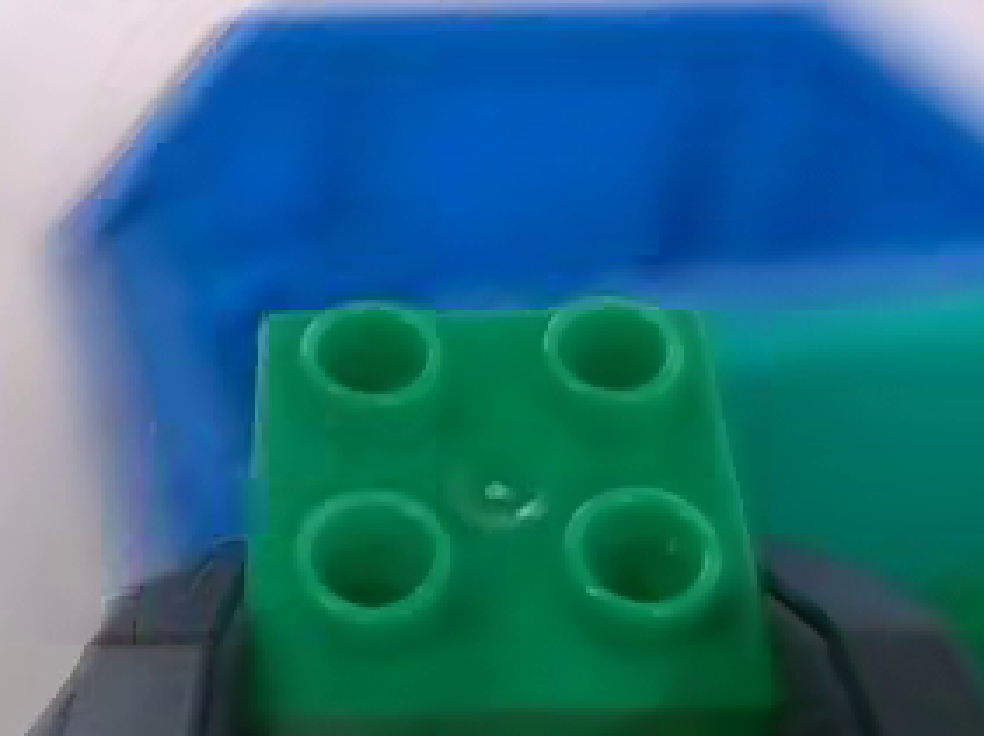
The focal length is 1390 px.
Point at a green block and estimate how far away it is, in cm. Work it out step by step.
Location: (500, 563)
Opposite edges: (248, 579), (750, 565)
Apparent size = √((750 − 248)² + (579 − 565)²) = 502 px
Real size ≈ 3.1 cm
Depth = focal length × real size ÷ apparent size = 1390 × 3.1 ÷ 502 = 8.6 cm
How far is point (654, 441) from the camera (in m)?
0.09
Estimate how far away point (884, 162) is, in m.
0.29
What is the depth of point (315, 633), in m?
0.08
